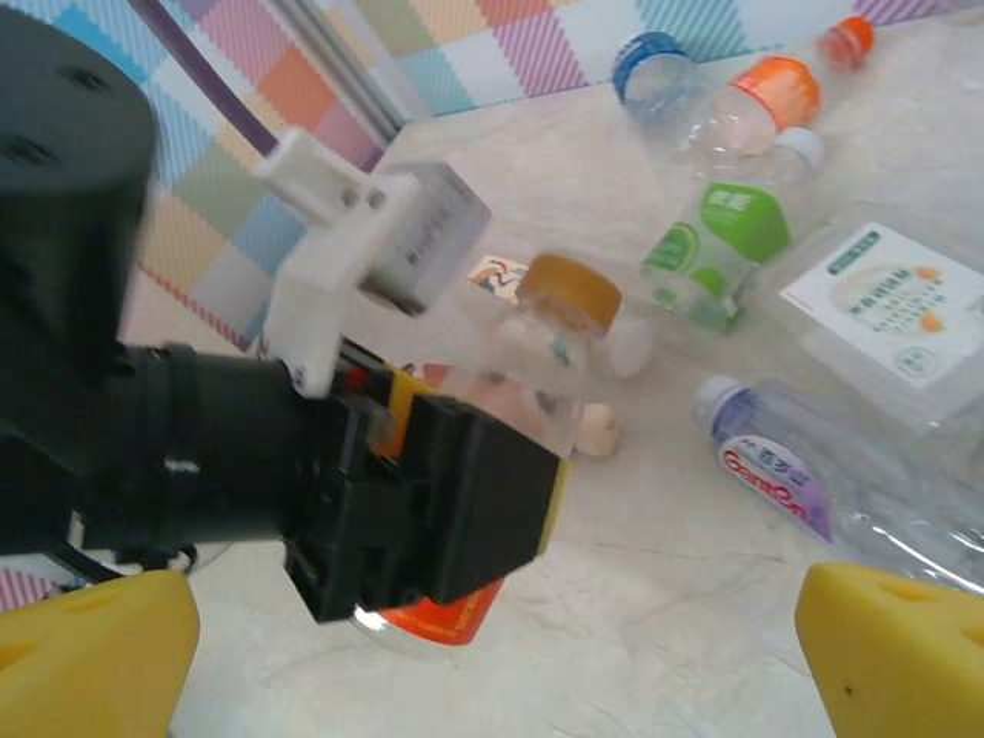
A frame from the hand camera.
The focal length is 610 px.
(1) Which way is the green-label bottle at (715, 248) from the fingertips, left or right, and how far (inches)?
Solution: About 5.3 in right.
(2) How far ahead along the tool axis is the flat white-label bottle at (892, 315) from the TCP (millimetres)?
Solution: The flat white-label bottle at (892, 315): 199 mm.
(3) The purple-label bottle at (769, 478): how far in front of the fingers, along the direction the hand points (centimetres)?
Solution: The purple-label bottle at (769, 478) is 15.9 cm ahead.
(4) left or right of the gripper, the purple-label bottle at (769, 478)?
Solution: right
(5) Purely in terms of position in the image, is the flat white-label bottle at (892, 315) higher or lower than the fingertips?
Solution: In the image, the flat white-label bottle at (892, 315) appears higher than the fingertips.
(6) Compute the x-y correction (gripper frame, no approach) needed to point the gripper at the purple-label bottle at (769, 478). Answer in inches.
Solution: The sideways and vertical offset from the gripper's axis to the purple-label bottle at (769, 478) is 5.1 in right and 3.7 in down.
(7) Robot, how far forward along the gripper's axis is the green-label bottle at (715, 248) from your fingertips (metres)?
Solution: 0.288 m more.
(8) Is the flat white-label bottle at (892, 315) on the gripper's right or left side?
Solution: The answer is right.
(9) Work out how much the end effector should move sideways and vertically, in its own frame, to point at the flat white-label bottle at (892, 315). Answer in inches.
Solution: It's 7.5 in right and 1.2 in down in the gripper's frame.
